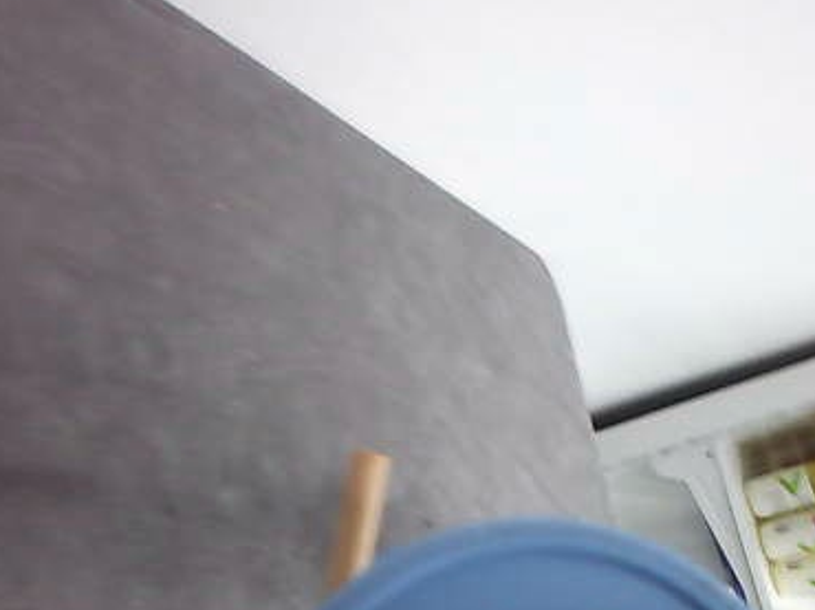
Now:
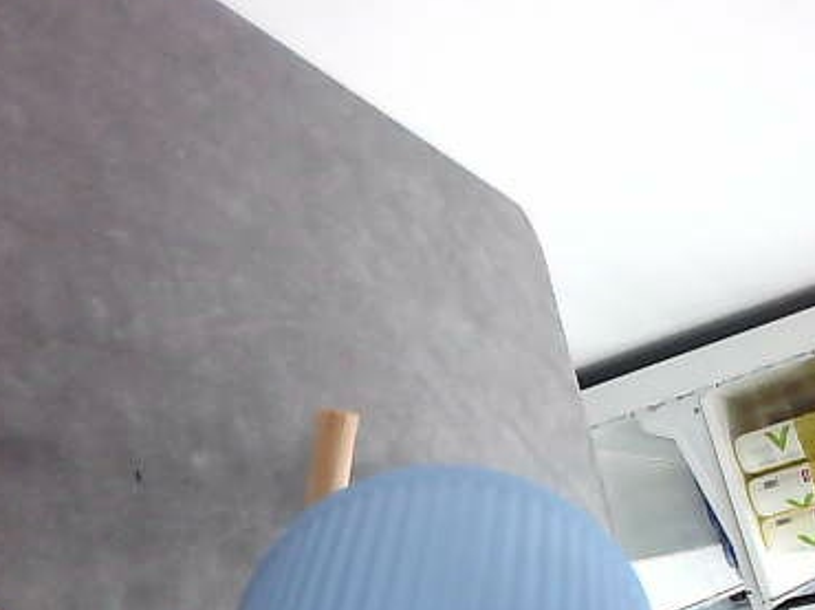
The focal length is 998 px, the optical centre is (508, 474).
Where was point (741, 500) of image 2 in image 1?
[752, 545]
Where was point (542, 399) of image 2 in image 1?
[558, 442]
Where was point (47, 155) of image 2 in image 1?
[97, 208]
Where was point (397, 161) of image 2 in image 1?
[421, 213]
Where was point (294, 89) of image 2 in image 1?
[325, 145]
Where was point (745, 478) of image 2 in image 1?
[756, 523]
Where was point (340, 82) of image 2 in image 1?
[369, 138]
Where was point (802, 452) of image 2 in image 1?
[814, 498]
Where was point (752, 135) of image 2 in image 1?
[765, 190]
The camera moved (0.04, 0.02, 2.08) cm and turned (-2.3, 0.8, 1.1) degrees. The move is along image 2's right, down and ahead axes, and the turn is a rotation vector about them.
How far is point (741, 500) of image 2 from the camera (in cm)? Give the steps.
Same point in image 1: (752, 545)
Lens distortion: small
Without the rotation = (752, 545) rotated by (2.3, -0.8, -1.1) degrees = (738, 500)
Parallax in x = 738 − 741 = -3 px, too small to triangulate
Depth ≈ 166.6 cm
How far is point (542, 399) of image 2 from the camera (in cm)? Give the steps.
Same point in image 1: (558, 442)
Lens distortion: small
Without the rotation = (558, 442) rotated by (2.3, -0.8, -1.1) degrees = (543, 401)
Parallax in y = 401 − 399 = 2 px, too small to triangulate
Depth ≈ 87.9 cm
